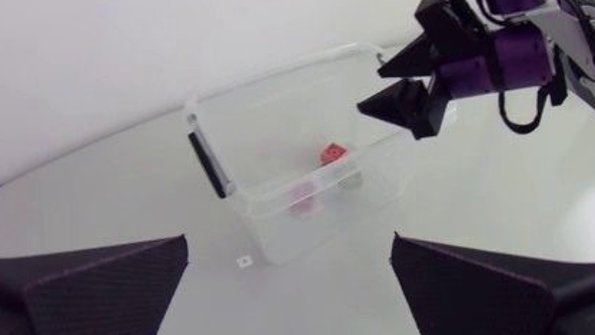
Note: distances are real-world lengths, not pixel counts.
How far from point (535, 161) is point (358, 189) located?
0.425 m

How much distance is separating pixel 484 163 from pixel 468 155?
34 mm

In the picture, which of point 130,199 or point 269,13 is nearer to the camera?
point 130,199

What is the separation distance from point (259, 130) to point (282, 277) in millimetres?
196

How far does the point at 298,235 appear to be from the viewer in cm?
42.9

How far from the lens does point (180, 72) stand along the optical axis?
1.954ft

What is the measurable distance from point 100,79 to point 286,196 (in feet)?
1.554

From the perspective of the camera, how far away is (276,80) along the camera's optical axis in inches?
16.10

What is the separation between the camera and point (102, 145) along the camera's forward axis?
0.569 metres

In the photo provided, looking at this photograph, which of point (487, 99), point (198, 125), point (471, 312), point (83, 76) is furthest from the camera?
point (487, 99)

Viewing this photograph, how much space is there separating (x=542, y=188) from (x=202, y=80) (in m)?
0.709

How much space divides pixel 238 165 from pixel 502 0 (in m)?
0.377

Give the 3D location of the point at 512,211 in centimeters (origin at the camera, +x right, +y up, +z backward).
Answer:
(35.8, -7.4, -45.1)

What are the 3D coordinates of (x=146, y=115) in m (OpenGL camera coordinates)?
(-0.314, 0.108, -0.618)

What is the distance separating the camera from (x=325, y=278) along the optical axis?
39.4 centimetres

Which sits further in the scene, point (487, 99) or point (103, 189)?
point (487, 99)

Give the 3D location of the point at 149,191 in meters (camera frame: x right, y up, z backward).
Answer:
(-0.242, -0.040, -0.491)

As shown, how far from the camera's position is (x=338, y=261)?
16.13 inches

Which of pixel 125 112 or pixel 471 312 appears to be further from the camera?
pixel 125 112

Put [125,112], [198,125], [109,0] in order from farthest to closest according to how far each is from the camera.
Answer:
[125,112]
[109,0]
[198,125]

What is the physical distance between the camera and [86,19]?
0.425 metres

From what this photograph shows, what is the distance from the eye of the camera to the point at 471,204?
0.465 m

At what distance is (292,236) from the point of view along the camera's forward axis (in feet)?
1.398
